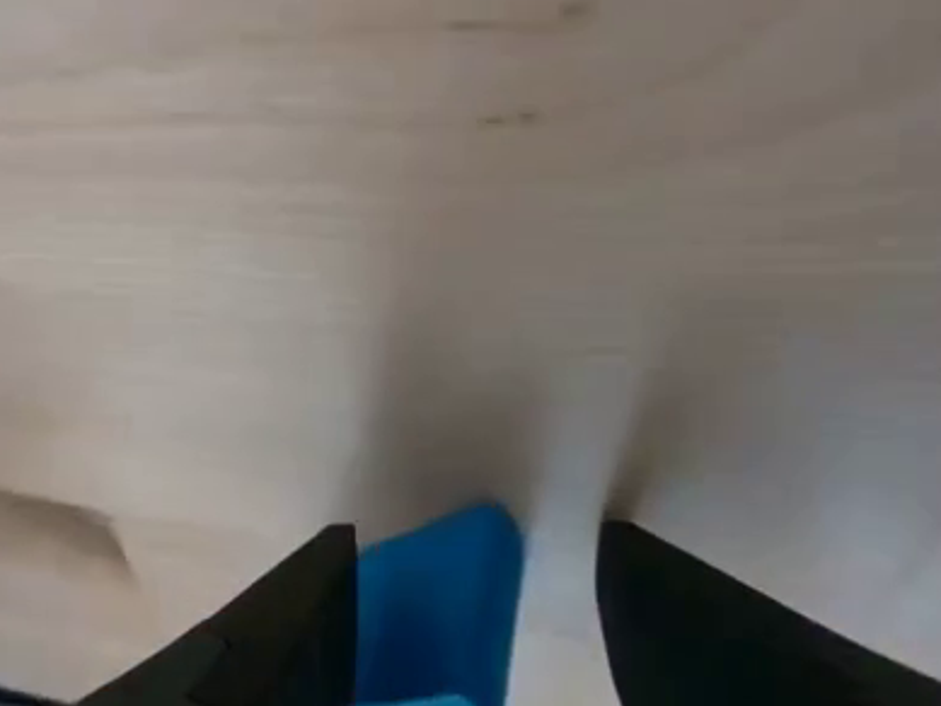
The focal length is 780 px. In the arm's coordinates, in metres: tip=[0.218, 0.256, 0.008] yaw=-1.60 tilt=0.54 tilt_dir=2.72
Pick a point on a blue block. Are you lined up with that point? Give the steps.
Blue block: at (431, 622)
Going straight down, the gripper lands at: (472, 551)
Gap right in the picture ≈ -0.003 m
Gap up in the picture ≈ -0.002 m
Picture right, in the arm's axes = (cos(yaw), sin(yaw)) = (cos(-1.60), sin(-1.60)) = (-0.029, -1.000)
Picture up, in the arm's axes = (-sin(yaw), cos(yaw)) = (1.000, -0.029)
Move = gap right * picture right + gap up * picture up = -0.003 * (-0.029, -1.000) + (-0.002) * (1.000, -0.029) = (-0.002, 0.003) m
New position = tip + move = (0.218, 0.256) + (-0.002, 0.003) = (0.216, 0.259) m
Length of the move = sqrt((-0.002)^2 + 0.003^2) = 0.004 m
Lined up (within 0.02 m)? 0.004 < 0.02, so yes
